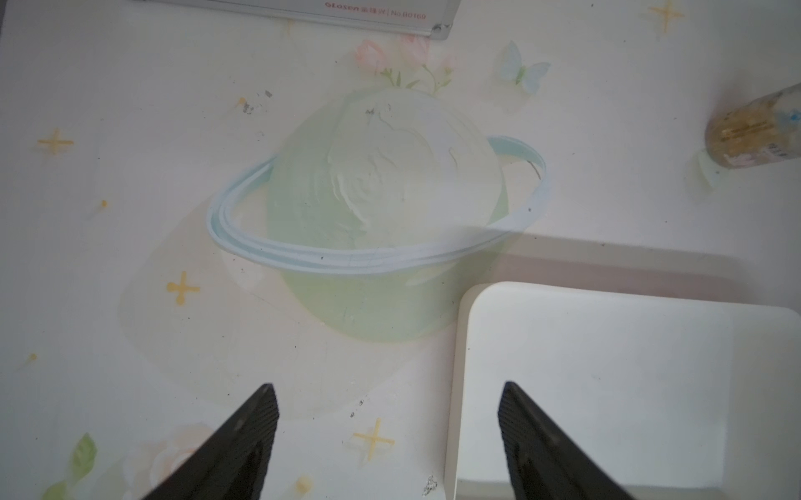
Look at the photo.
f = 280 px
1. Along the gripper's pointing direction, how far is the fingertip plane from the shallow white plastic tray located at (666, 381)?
In the gripper's forward direction, the gap from the tips to the shallow white plastic tray measures 0.101m.
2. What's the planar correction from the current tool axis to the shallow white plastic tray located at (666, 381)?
To line the gripper up with the shallow white plastic tray located at (666, 381) in its own frame, it should move 0.234m right and 0.120m down.
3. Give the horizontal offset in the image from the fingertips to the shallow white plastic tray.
The sideways correction needed to align the end effector with the shallow white plastic tray is 0.234m right.
